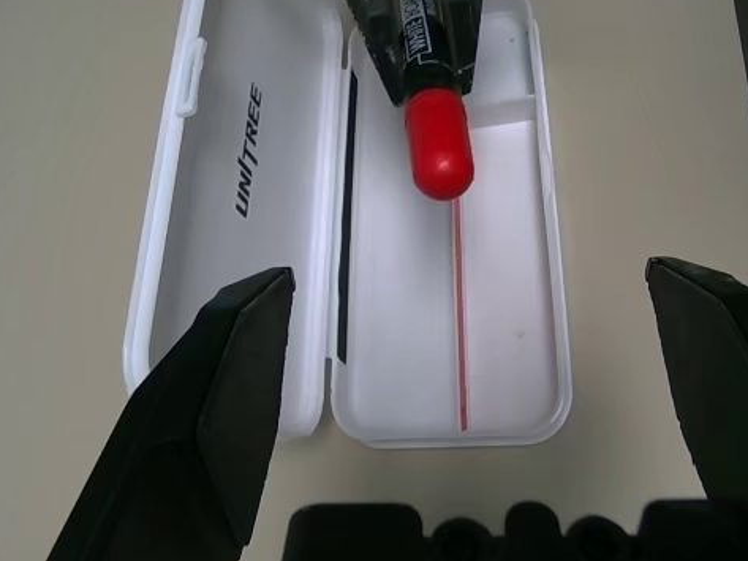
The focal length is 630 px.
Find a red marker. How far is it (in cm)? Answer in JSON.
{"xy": [435, 112], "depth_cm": 18.4}
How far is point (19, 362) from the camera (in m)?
0.283
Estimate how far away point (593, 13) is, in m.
0.283
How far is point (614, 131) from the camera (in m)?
0.258
